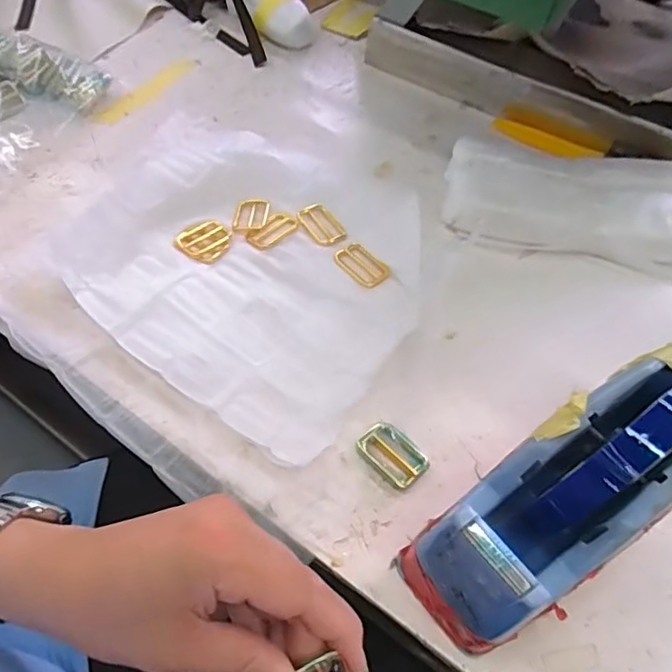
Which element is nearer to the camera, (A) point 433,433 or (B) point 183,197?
(A) point 433,433

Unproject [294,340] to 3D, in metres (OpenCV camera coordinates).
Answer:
(-0.033, 0.004, 0.449)

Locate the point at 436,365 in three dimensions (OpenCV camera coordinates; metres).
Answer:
(0.075, 0.023, 0.443)

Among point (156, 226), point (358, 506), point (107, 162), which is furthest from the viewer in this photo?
point (107, 162)

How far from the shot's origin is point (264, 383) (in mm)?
421

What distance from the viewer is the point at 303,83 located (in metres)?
0.654

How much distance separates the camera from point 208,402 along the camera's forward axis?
402 mm

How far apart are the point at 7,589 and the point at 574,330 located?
44.6 cm

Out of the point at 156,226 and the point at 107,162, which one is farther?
the point at 107,162

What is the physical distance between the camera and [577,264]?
514 mm

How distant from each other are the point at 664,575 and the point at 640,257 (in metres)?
0.263

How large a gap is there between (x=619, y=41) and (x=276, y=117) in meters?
0.399

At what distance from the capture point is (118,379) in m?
0.420

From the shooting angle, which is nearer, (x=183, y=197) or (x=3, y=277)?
(x=3, y=277)

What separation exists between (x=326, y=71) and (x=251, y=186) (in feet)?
0.730

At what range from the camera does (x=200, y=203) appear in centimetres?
51.5

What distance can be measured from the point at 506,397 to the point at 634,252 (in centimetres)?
17.4

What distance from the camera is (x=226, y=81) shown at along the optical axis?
0.643 m

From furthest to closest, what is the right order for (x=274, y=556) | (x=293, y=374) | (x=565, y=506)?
(x=293, y=374)
(x=565, y=506)
(x=274, y=556)

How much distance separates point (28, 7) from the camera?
70.8 centimetres

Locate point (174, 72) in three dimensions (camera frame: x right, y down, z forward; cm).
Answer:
(-18.3, -29.3, 64.9)

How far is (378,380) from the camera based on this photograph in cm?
42.2

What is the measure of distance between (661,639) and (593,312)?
25.4cm
